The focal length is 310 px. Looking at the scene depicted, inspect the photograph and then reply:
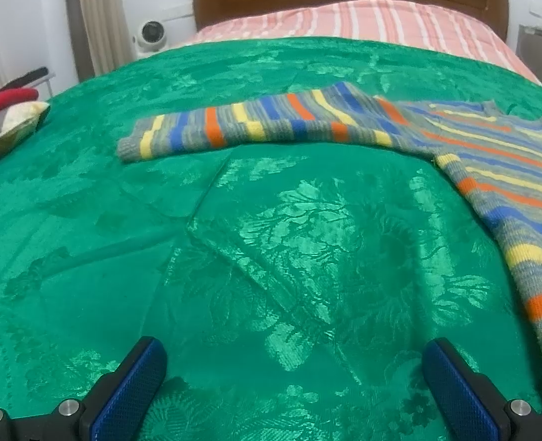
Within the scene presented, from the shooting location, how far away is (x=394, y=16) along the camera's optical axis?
1152mm

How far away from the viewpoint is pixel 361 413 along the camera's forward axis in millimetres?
79

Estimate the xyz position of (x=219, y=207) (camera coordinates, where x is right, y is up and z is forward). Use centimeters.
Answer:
(-2.7, 0.7, 16.1)

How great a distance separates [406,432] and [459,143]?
0.805 feet

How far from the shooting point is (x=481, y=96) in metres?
0.39

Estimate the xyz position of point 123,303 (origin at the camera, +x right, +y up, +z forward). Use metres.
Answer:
(-0.061, -0.033, 0.115)

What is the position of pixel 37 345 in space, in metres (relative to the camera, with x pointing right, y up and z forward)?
(-0.102, -0.049, 0.098)

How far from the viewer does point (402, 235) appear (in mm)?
138

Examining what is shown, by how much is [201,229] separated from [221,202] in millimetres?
22

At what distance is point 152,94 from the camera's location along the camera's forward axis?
37.3cm

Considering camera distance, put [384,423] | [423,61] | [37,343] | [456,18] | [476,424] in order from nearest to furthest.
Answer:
[476,424] → [384,423] → [37,343] → [423,61] → [456,18]

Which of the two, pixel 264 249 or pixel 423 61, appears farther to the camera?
pixel 423 61

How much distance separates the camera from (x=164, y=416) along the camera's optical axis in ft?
0.26

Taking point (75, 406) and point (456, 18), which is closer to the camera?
point (75, 406)

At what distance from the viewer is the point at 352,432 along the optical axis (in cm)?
7.4

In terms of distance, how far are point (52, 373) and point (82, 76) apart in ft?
8.32

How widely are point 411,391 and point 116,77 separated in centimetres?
72.7

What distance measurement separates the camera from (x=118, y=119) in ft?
1.00

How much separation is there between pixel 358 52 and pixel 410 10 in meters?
0.96

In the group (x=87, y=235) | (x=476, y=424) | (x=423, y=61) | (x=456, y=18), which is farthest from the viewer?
(x=456, y=18)

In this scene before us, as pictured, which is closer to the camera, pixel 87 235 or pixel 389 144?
pixel 87 235

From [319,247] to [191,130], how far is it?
5.94 inches

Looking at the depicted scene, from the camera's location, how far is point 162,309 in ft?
0.37
